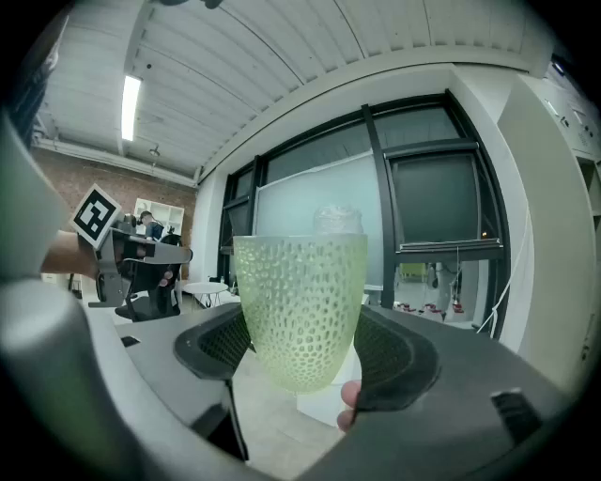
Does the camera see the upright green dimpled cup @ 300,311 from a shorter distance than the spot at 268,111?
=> Yes.
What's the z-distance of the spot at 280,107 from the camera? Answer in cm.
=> 138
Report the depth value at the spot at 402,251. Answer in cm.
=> 89
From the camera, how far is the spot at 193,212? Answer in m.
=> 2.92
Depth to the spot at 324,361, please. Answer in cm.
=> 6
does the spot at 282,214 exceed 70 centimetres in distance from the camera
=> Yes.
